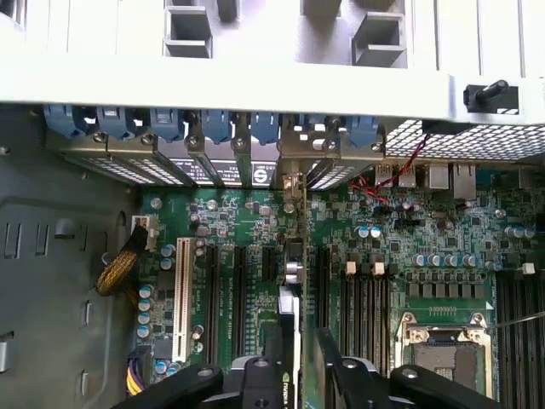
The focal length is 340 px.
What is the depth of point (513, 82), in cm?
11.3
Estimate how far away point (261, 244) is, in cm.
25.4
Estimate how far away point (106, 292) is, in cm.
18.7
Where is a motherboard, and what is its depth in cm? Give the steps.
Location: (404, 267)
Endpoints: (139, 298), (495, 295)
Size in the image = √((495 - 139)² + (298 - 295)²) = 356 px
True size ≈ 27.2 cm
Depth = focal length × true size / size in the image = 340 × 27.2 / 356 = 26.0 cm
